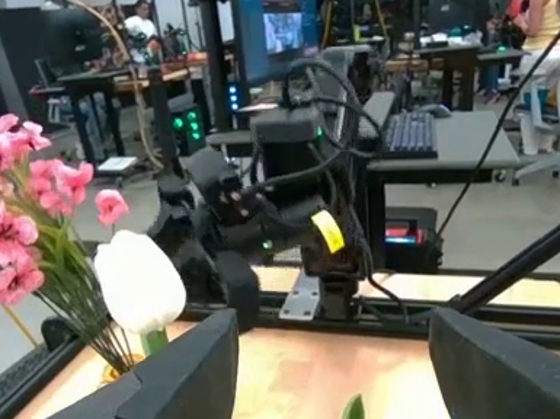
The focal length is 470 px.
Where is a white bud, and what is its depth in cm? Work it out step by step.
Pixel: (143, 280)
Endpoints: (111, 242), (165, 325)
Size in pixels = sqrt((165 - 111)^2 + (325 - 242)^2) = 99 px
Physical size: about 4.5 cm
Distance from the camera = focal length * physical size / size in pixels = 470 * 4.5 / 99 = 21.4 cm
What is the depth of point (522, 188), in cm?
358.4
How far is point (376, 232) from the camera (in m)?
1.643
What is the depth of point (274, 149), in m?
0.420
